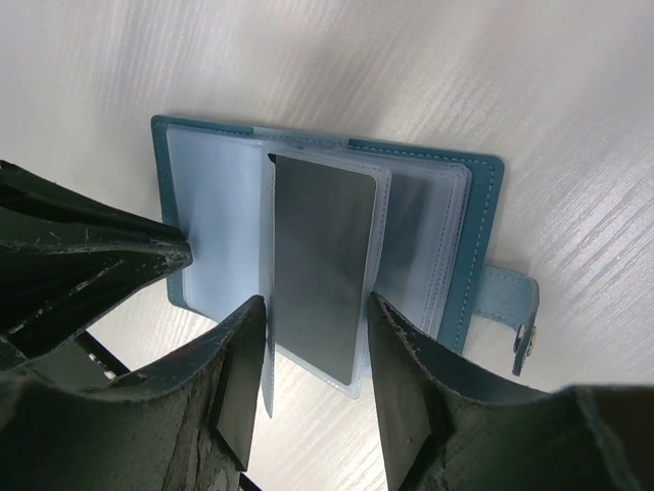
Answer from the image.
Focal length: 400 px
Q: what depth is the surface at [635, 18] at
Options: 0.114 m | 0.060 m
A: 0.114 m
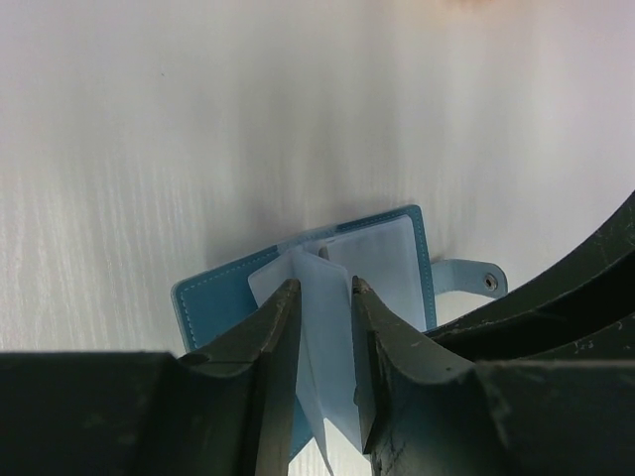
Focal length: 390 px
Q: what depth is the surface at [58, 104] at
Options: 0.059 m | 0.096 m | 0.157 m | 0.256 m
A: 0.157 m
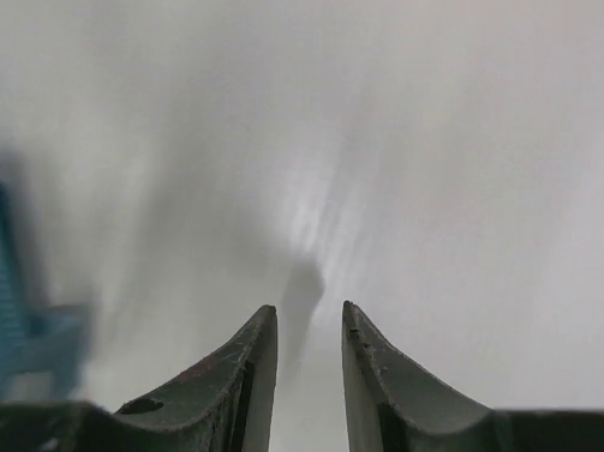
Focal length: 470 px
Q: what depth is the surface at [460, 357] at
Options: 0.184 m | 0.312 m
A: 0.184 m
